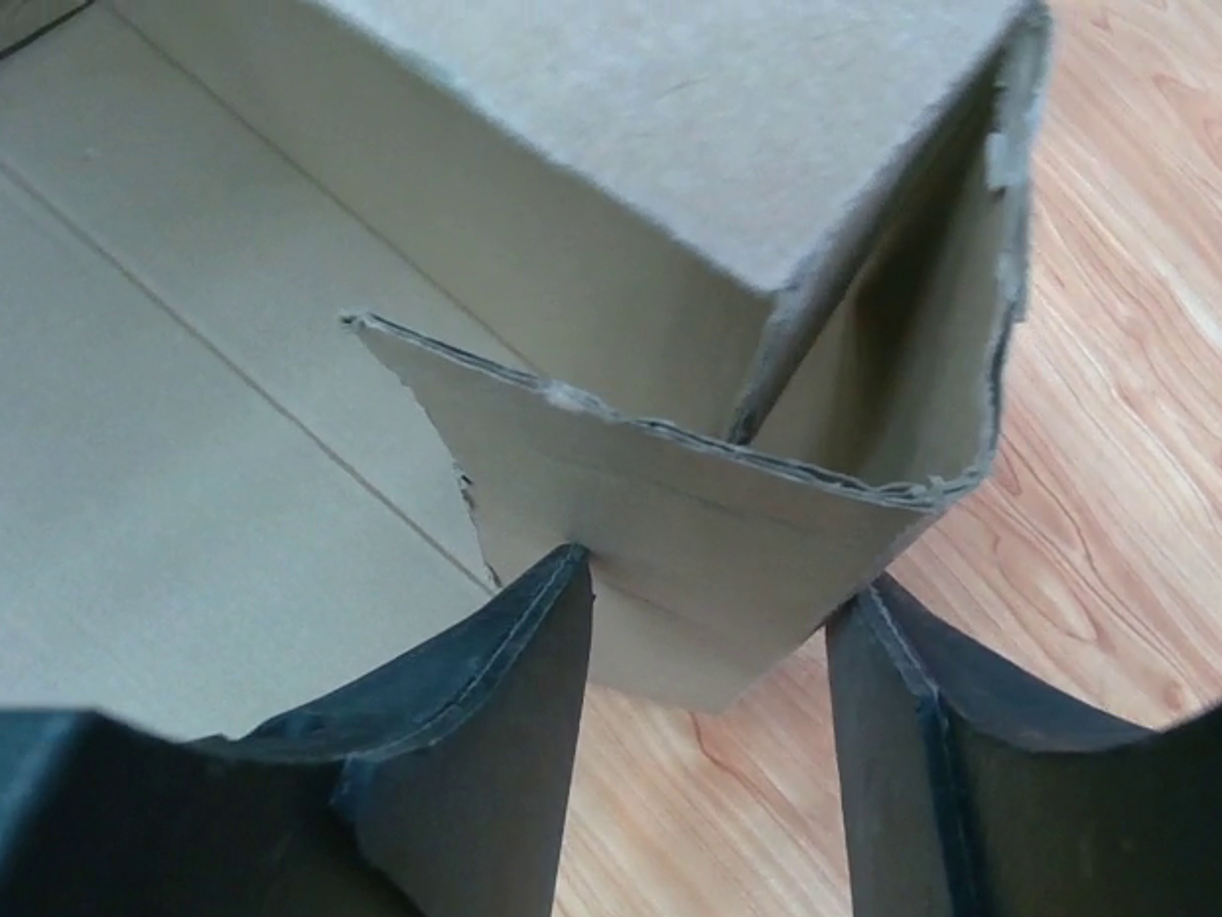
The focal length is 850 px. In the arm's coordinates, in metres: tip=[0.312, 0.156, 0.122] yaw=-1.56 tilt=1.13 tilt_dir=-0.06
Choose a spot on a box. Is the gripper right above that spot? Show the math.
Box: pixel (278, 227)
Going straight down, the gripper lands at: (669, 570)
Offset right in the picture ≈ -0.114 m
Offset up in the picture ≈ 0.118 m
Picture right, in the arm's axes = (cos(yaw), sin(yaw)) = (cos(-1.56), sin(-1.56)) = (0.011, -1.000)
Picture up, in the arm's axes = (-sin(yaw), cos(yaw)) = (1.000, 0.011)
Move = offset right × picture right + offset up × picture up = -0.114 × (0.011, -1.000) + 0.118 × (1.000, 0.011) = (0.117, 0.115) m
New position = tip + move = (0.312, 0.156) + (0.117, 0.115) = (0.429, 0.271) m
Distance to move = √(0.117² + 0.115²) = 0.164 m
Lined up (within 0.02 m)? 0.164 ≥ 0.02, so no
